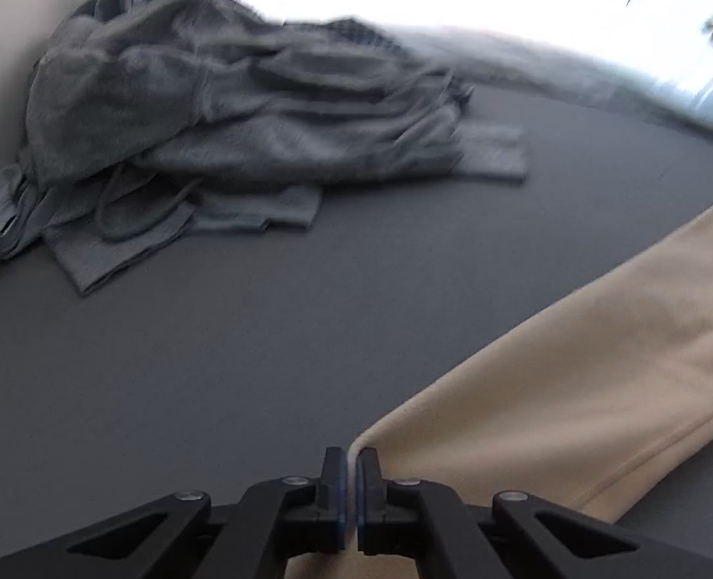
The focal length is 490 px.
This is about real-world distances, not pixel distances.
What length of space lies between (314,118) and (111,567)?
1.105ft

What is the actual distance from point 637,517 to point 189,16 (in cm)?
41.7

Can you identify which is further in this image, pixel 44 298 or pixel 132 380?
pixel 44 298

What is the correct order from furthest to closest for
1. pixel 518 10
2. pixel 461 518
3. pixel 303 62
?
pixel 518 10
pixel 303 62
pixel 461 518

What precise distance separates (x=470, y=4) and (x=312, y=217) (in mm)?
401

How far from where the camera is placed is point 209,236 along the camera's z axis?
30.8 centimetres

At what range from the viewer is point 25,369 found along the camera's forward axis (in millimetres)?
228

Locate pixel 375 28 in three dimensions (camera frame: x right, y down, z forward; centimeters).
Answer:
(2.5, -32.8, 54.9)

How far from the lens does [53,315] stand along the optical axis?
0.259 metres

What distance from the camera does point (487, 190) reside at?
0.347 meters

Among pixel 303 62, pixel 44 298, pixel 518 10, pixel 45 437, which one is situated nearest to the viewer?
pixel 45 437

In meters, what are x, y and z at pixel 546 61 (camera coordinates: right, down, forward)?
(0.236, -0.290, 0.532)

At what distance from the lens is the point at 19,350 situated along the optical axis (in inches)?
9.39

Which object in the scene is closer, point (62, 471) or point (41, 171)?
point (62, 471)

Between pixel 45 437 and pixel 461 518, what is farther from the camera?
pixel 45 437

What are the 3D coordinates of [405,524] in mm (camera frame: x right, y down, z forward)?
(10, 47, 91)

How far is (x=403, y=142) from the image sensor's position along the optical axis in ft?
1.120

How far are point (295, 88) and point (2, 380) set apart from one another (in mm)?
288

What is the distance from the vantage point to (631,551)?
66 mm

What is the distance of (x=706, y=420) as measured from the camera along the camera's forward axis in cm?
18.1

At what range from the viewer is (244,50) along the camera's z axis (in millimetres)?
348

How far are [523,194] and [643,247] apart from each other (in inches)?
3.84

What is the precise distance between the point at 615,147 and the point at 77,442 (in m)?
0.501
